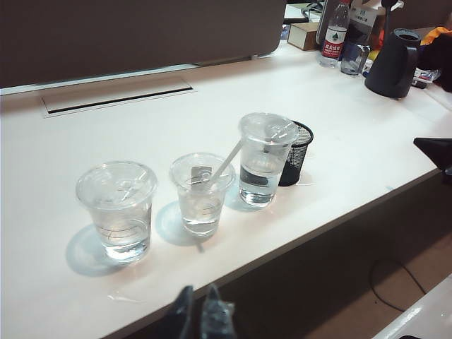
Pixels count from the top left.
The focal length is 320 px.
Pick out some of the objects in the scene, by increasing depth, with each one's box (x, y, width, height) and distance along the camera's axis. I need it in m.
clear plastic cup: [76, 161, 81, 102], 0.393 m
clear plastic cup: [170, 153, 65, 84], 0.451 m
clear plastic cup: [239, 113, 60, 95], 0.482 m
black mesh pen holder: [278, 121, 36, 65], 0.621 m
black pitcher: [365, 28, 55, 70], 0.983 m
clear plastic cup: [340, 42, 30, 34], 1.121 m
plastic water bottle: [318, 0, 32, 67], 1.153 m
brown cardboard box: [287, 23, 32, 27], 1.293 m

